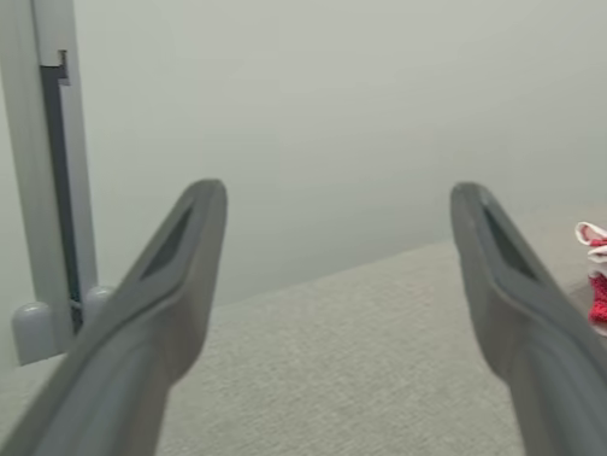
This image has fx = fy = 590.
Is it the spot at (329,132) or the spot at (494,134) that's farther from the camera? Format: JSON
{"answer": "spot at (494,134)"}
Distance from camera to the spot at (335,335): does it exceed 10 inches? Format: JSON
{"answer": true}
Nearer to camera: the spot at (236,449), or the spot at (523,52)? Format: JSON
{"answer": "spot at (236,449)"}
